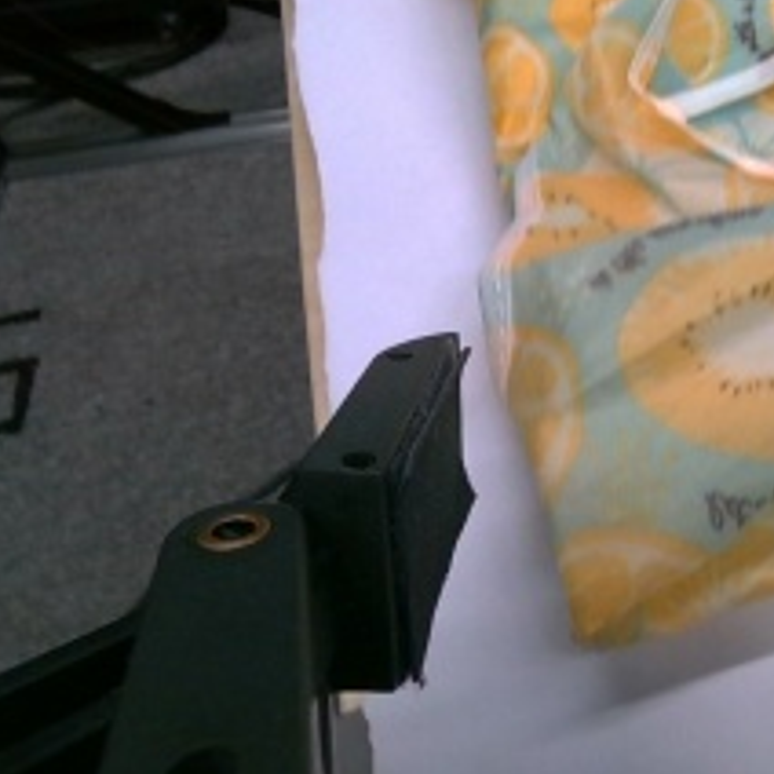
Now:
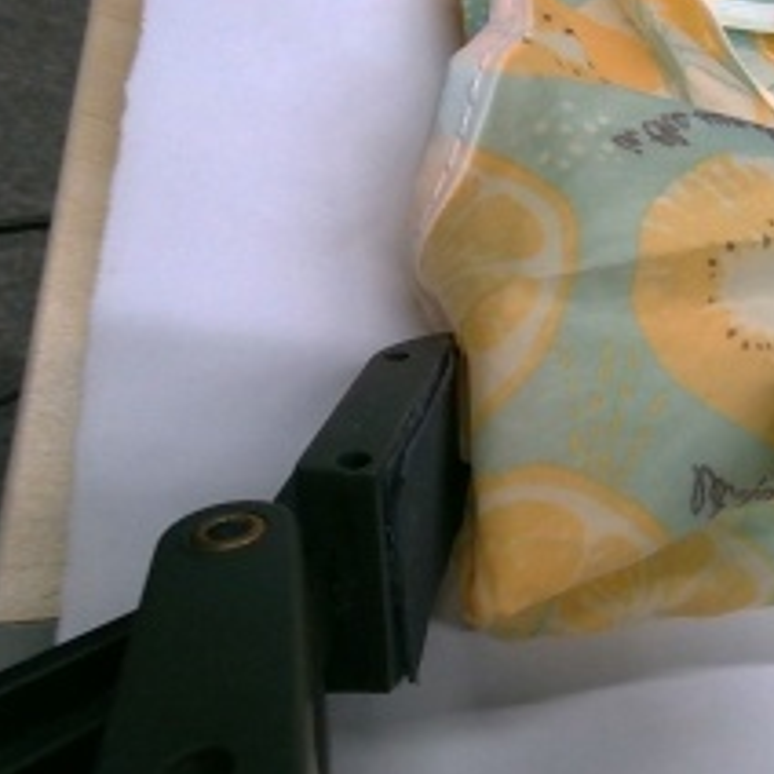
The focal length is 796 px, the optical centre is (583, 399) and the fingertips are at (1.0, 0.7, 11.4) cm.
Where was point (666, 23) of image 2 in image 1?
[644, 152]
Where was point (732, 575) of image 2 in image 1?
out of view
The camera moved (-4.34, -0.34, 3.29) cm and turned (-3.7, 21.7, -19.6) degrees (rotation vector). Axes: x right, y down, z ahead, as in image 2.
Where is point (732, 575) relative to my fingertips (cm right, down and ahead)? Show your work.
Same point in image 1: out of view, so can't triangulate
Estimated depth ≈ 11.5 cm
Right of the camera = (x - centre x) · depth / focal length = (732 - 583) · 11.5 / 796 = 2.2 cm
Down from the camera = (y - centre y) · depth / focal length = (575 - 399) · 11.5 / 796 = 2.5 cm
Offset = (right, down, depth) - fingertips = (2.2, 2.5, 11.5) - (1.0, 0.7, 11.4) = (1.2, 1.8, 0.1) cm
Between the fingers? maybe
